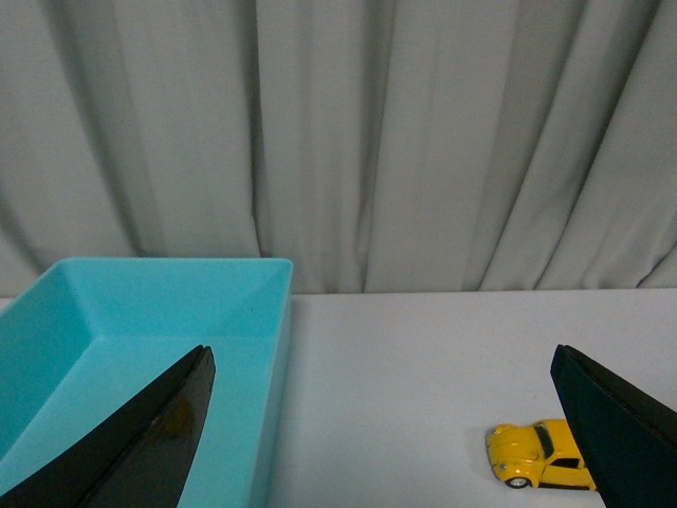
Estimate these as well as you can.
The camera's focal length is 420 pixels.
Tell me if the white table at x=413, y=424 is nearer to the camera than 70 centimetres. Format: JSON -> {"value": true}
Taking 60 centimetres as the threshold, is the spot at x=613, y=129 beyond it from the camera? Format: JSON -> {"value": false}
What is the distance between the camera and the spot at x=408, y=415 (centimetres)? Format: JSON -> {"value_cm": 38.8}
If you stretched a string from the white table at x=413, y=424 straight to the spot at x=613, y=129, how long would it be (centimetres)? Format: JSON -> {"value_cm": 34.6}
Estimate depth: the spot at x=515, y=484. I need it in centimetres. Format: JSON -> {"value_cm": 32.5}
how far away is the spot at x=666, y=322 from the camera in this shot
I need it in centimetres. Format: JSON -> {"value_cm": 49.9}
